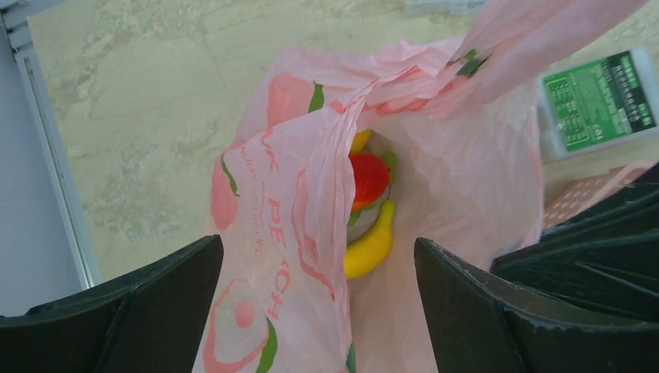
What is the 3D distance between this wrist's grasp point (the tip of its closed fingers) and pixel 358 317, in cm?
25.6

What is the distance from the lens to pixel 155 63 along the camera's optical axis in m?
0.411

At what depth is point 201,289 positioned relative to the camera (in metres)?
0.124

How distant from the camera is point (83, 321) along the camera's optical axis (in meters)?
0.065

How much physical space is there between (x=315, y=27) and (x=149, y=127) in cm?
23.6

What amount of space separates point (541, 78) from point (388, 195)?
18.5 centimetres

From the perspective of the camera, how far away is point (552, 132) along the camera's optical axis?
12.37 inches

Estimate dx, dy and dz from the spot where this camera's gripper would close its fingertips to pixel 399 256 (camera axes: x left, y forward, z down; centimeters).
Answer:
(-8.0, 22.0, 5.0)

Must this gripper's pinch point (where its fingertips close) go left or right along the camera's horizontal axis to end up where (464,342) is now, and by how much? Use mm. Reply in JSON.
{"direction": "right", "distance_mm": 44}

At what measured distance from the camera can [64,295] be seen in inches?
16.72

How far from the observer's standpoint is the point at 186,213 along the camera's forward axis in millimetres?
400

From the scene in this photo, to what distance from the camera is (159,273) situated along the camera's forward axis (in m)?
0.096

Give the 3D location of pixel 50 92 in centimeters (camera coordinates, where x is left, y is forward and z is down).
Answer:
(37.0, 42.9, -12.6)

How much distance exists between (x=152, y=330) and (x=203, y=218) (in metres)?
0.326

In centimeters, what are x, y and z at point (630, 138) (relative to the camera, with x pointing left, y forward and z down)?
(-27.5, 30.6, -4.7)

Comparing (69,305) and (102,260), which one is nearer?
(69,305)

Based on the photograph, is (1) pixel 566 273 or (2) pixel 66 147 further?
(2) pixel 66 147

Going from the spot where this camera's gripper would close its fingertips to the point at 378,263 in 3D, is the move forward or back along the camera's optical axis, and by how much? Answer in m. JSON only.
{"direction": "forward", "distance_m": 0.208}

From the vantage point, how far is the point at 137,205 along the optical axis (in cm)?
40.8

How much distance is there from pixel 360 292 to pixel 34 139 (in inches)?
19.09

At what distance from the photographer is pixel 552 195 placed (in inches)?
13.77

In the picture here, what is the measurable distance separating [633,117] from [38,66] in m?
0.695

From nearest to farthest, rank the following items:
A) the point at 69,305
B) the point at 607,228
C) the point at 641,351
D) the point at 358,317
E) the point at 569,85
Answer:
1. the point at 641,351
2. the point at 69,305
3. the point at 607,228
4. the point at 569,85
5. the point at 358,317

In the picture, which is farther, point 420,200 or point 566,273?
point 420,200

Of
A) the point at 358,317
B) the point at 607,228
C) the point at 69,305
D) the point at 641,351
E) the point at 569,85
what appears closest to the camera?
the point at 641,351

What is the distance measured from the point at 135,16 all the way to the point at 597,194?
538 mm

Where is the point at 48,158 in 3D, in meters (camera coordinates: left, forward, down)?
(0.389, 0.448, -0.043)
